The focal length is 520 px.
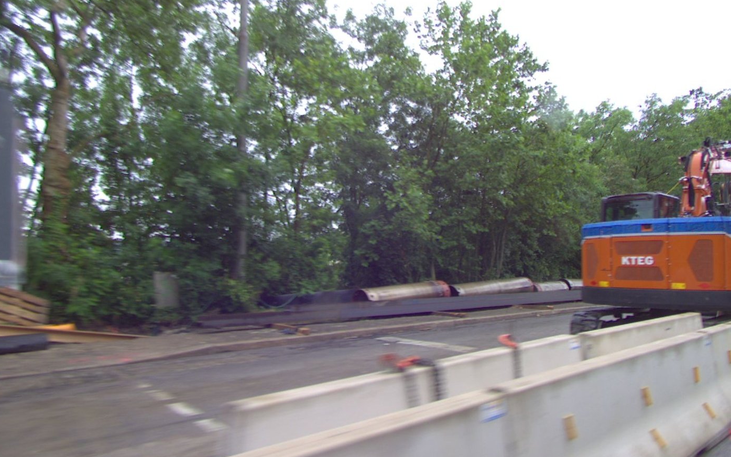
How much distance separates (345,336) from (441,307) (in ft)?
16.3

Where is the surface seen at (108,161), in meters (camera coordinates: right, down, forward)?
(-5.87, -1.48, 11.67)

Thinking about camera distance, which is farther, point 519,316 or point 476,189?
point 476,189

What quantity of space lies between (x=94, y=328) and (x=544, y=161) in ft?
54.9

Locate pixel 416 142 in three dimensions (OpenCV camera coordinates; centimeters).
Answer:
(194, -313, 2015)

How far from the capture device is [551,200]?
20.5 metres

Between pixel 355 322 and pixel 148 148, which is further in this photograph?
pixel 148 148

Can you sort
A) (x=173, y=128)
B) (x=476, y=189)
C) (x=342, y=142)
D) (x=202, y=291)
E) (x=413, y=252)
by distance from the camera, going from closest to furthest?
1. (x=173, y=128)
2. (x=202, y=291)
3. (x=342, y=142)
4. (x=413, y=252)
5. (x=476, y=189)

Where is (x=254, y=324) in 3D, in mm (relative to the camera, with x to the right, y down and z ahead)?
(-2318, 1937, 10696)

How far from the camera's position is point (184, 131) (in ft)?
39.5

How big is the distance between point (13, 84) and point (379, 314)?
10214mm

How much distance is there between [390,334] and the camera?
10.5 m

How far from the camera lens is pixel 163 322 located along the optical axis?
11394mm

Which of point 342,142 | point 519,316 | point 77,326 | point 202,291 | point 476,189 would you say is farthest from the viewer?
point 476,189

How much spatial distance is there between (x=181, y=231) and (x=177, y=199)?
0.78m

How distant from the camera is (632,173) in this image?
112 feet

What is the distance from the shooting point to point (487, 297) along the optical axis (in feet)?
51.7

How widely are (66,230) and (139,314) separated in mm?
2747

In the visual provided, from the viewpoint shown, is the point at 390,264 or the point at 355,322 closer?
the point at 355,322

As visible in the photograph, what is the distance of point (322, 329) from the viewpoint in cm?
1016

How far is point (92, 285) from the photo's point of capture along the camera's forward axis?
10476 millimetres

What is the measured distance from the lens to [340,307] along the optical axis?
11837mm

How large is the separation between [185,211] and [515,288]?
10.9 metres
